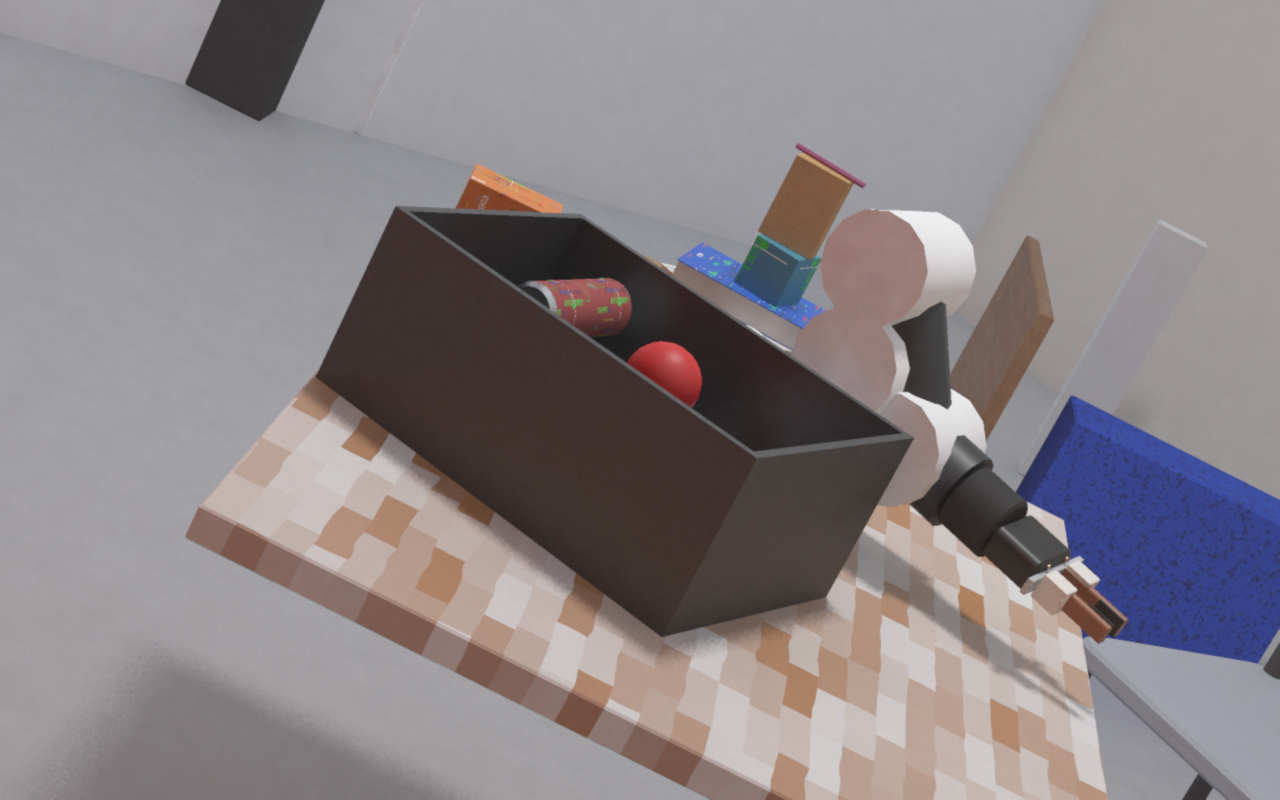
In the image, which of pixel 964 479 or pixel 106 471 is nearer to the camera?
pixel 964 479

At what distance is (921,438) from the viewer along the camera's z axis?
2.352 metres

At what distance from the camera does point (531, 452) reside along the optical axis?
6.863 feet

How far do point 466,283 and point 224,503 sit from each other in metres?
0.335

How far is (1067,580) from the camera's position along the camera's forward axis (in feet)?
7.717

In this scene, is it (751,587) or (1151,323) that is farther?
(1151,323)

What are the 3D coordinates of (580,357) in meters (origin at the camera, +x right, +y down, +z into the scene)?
(-0.048, -0.035, 2.064)

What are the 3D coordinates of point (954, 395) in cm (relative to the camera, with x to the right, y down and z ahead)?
(30.2, -0.4, 244.5)

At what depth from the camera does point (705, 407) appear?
7.679 ft

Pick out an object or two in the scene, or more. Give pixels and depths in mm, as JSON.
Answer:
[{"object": "box", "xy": [805, 206], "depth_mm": 2585}]

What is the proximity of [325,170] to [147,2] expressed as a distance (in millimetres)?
500

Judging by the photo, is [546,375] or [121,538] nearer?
[546,375]

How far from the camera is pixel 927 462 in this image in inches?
92.54

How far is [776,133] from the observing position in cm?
629.9

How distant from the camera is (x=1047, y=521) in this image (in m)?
2.846

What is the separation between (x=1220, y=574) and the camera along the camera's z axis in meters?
4.697

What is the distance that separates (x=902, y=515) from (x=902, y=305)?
0.347m

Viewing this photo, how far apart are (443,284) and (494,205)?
330 mm
